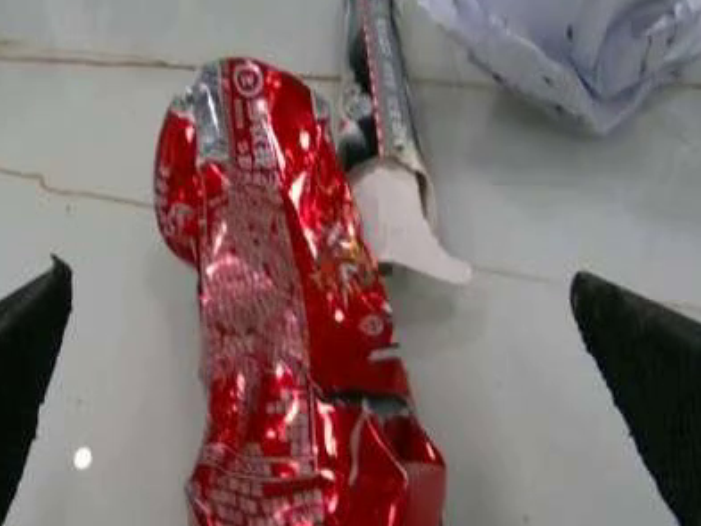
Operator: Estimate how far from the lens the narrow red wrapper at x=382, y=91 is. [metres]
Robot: Approximately 0.221 metres
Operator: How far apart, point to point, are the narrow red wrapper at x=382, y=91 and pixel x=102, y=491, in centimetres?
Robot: Approximately 14.3 centimetres
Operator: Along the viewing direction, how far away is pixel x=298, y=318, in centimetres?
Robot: Approximately 13.4 centimetres
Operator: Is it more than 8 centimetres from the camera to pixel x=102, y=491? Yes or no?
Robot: Yes
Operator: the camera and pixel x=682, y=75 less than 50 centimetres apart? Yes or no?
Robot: Yes
